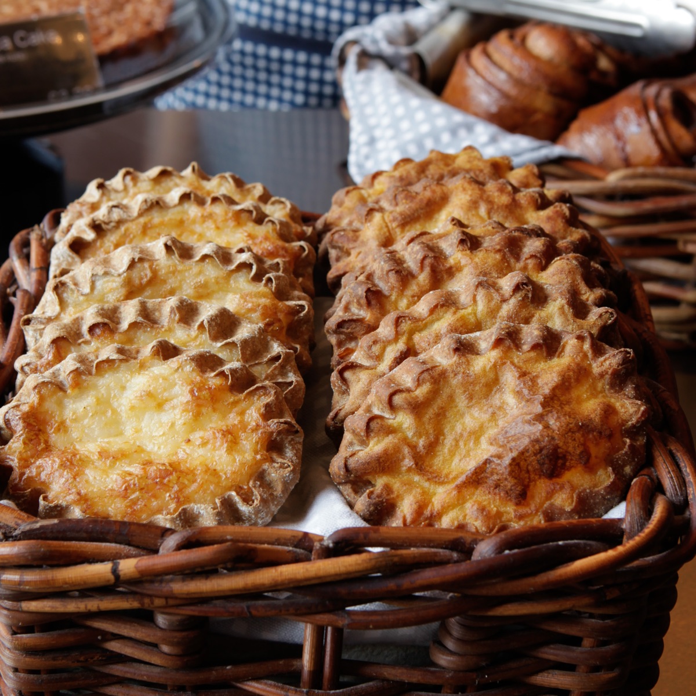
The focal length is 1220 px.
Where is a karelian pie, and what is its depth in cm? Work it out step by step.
Location: (497, 431)
Edge pixels: (330, 467), (650, 401)
Size in the image = √((650 - 330)² + (467 - 401)²) = 327 px
True size ≈ 11.5 cm
Distance = focal length × true size / size in the image = 1220 × 11.5 / 327 = 42.9 cm
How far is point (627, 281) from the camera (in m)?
0.54
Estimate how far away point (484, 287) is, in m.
0.46
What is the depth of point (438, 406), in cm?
43.1
